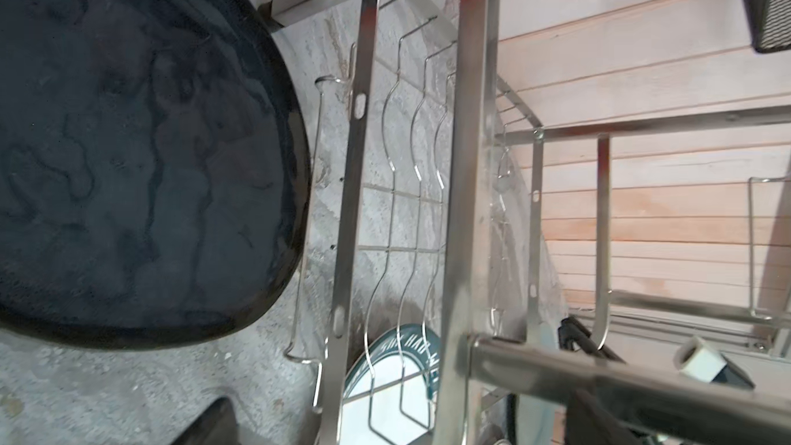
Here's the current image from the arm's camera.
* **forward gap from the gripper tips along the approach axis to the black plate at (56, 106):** 3.5 inches.
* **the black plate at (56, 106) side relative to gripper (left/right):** Left.
